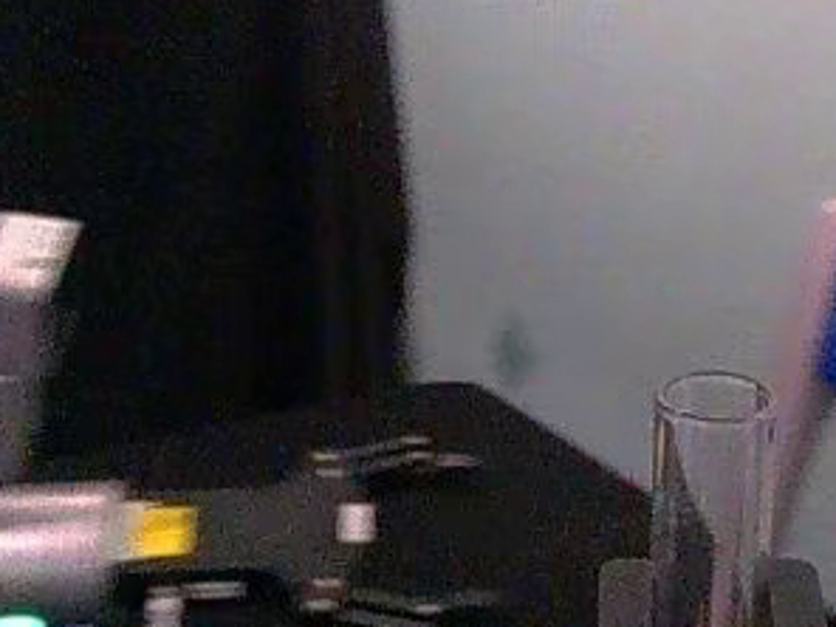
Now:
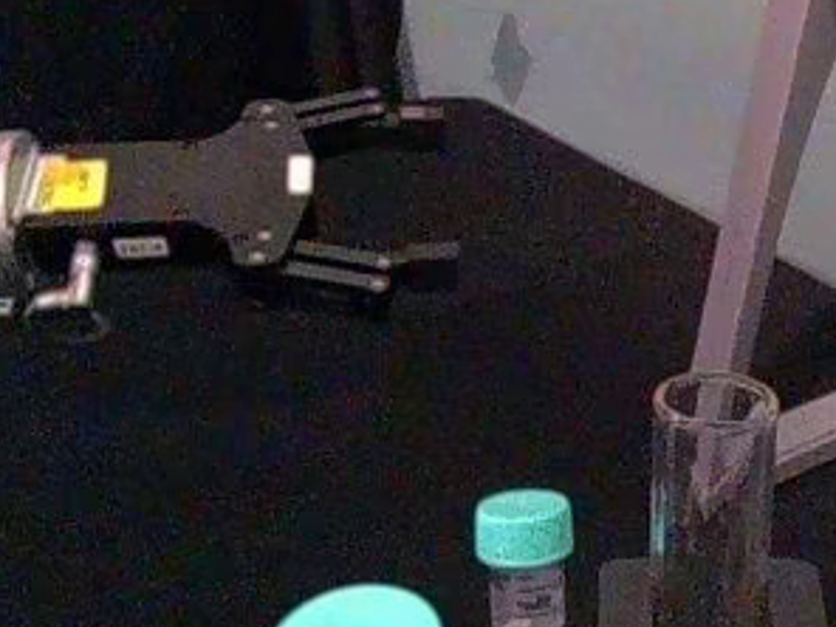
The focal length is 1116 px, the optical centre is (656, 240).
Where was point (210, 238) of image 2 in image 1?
[274, 584]
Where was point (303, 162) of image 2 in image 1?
[360, 511]
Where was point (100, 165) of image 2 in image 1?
[181, 514]
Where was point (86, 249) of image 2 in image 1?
[163, 593]
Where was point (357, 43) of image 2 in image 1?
[367, 333]
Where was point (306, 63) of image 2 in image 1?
[313, 344]
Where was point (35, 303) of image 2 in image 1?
out of view
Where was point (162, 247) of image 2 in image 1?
[230, 589]
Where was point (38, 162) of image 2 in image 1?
[130, 509]
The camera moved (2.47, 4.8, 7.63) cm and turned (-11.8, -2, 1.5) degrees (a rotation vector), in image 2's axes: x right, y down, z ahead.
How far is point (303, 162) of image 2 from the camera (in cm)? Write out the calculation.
Match in image 1: (360, 511)
Lens distortion: small
Without the rotation = (360, 511) rotated by (11.8, 2, -1.5) degrees = (413, 282)
Disparity in y = 282 - 162 = 120 px
Pixels from centre = 282 - 240 = 42 px
Depth = (focal length * move down - pixels from centre * move ahead) / disparity = (1116 * 4.8 - 42 * 7.63) / 120 = (5356.8 - 320.46) / 120 = 5036.34 / 120 = 42.0 cm
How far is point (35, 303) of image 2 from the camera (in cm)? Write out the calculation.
Match in image 1: out of view, so can't triangulate
Depth by eye: about 37.3 cm
